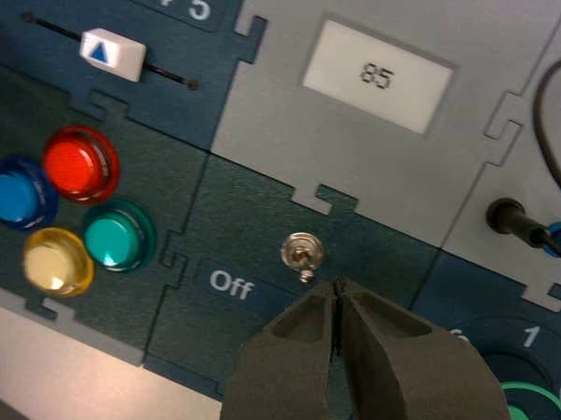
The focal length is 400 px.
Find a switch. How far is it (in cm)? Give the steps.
Location: (302, 252)
Opposite edges: (287, 236), (317, 268)
Span in pixels = √((317 − 287)² + (268 − 236)²) = 44 px
Physical span ≈ 1.8 cm
Depth = focal length × physical span / span in pixels = 400 × 1.8 / 44 = 16.4 cm
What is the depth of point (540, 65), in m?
0.136
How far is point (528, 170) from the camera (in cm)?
14.5
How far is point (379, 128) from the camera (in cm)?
14.8
